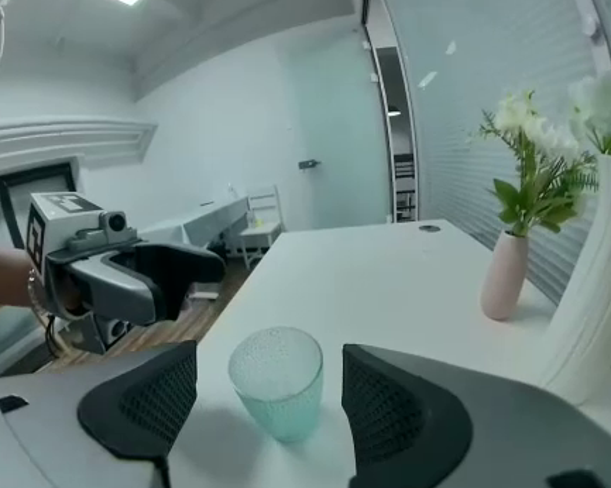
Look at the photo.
Distance of the surface at x=134, y=199 from camera < 1.1 m? Return a boolean. Answer: False
quick q: the surface at x=170, y=213 under 5 m from the cam? Return a boolean. Answer: True
Where along the depth axis is the surface at x=449, y=210, counting from the camera? Answer: 0.87 m.
Tell me how far into the scene the surface at x=263, y=234 sits, measured from the camera. Answer: 2.32 m.
Give me the direct distance from the surface at x=367, y=66 to the surface at x=170, y=213. Answer: 3.11 m.
